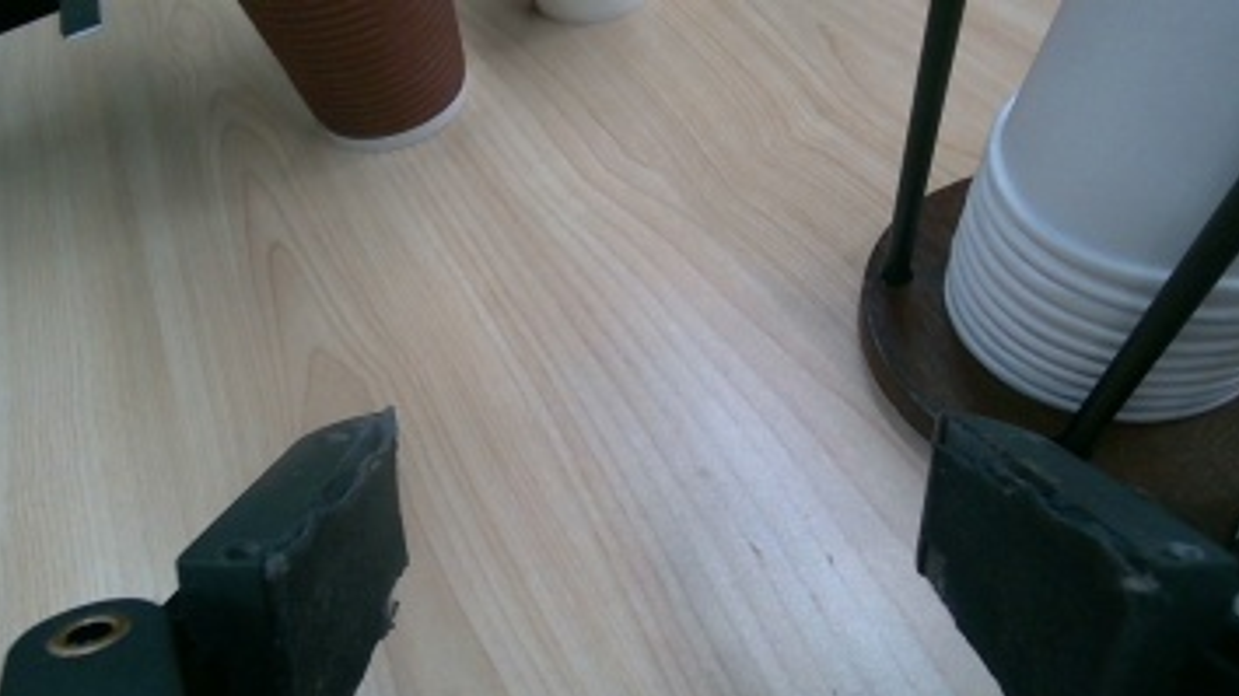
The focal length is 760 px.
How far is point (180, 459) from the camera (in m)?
0.229
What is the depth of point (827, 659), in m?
0.169
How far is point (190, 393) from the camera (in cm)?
24.2
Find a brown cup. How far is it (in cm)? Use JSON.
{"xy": [369, 54], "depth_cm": 26.3}
